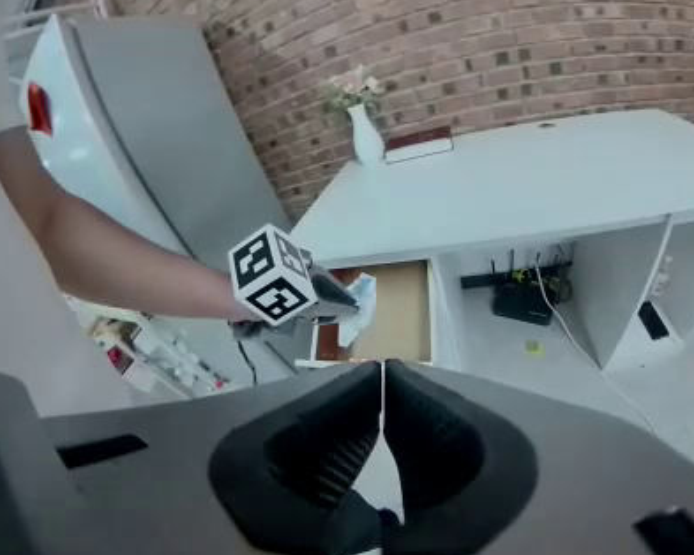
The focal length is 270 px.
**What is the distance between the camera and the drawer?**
0.725 m

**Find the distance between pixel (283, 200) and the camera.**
1.280 m

